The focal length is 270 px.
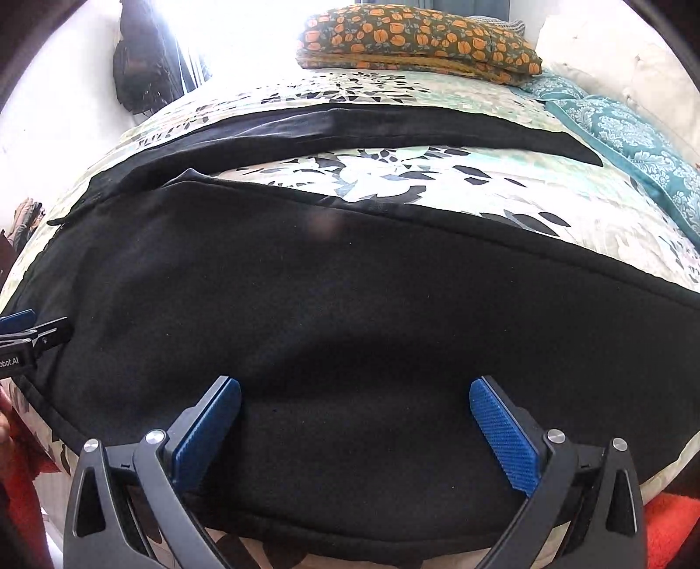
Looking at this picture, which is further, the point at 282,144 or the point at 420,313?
the point at 282,144

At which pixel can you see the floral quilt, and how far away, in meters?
[393, 174], 0.203 meters

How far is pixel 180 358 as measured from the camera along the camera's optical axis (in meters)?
0.10

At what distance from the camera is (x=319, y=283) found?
125 mm

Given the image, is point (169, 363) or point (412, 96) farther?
point (412, 96)

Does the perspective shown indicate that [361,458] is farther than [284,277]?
No

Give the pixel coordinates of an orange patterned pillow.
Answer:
(416, 39)

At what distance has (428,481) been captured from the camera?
0.08 meters

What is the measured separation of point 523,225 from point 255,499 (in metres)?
0.22

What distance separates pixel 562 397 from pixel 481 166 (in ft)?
0.74

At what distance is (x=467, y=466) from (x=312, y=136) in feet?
0.99

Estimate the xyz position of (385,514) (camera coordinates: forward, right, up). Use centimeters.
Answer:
(7.2, 1.1, -7.5)

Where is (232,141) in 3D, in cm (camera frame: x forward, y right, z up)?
(23.0, -13.0, 17.1)

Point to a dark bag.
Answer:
(140,70)

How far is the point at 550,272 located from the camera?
5.01 inches

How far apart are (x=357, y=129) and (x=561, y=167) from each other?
27.6 centimetres

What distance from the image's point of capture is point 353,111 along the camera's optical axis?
29.7 cm

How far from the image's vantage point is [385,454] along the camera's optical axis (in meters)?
0.09

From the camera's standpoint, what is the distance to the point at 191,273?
0.13 metres

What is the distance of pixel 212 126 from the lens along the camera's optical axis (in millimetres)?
328
